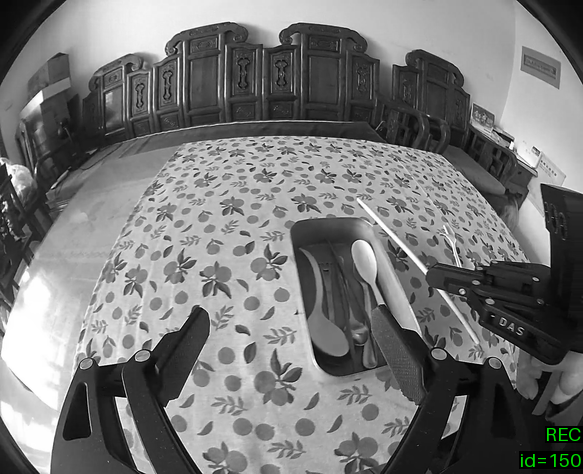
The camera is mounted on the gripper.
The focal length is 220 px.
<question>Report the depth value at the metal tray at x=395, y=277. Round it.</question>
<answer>It's 25 centimetres away.</answer>
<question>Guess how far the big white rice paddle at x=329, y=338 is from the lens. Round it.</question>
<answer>23 centimetres, roughly.</answer>
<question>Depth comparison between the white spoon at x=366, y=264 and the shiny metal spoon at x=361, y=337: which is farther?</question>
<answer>The white spoon is the farther one.</answer>
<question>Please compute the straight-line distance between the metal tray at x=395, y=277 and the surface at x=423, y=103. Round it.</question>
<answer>Somewhere around 150 centimetres.</answer>
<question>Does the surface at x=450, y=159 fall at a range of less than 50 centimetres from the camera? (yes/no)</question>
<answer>No</answer>
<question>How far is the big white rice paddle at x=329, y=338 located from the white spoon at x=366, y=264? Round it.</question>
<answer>Around 13 centimetres.</answer>
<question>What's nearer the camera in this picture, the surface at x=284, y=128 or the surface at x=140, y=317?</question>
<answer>The surface at x=140, y=317 is in front.</answer>
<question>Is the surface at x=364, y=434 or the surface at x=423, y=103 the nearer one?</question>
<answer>Going with the surface at x=364, y=434.</answer>
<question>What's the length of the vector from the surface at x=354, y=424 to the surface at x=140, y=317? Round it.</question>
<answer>Close to 30 centimetres.</answer>
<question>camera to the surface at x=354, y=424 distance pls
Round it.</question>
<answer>Estimated at 18 centimetres.</answer>
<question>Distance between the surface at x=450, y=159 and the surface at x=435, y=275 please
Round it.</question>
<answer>It's about 118 centimetres.</answer>
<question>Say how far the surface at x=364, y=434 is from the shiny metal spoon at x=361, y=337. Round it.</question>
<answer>The distance is about 12 centimetres.</answer>
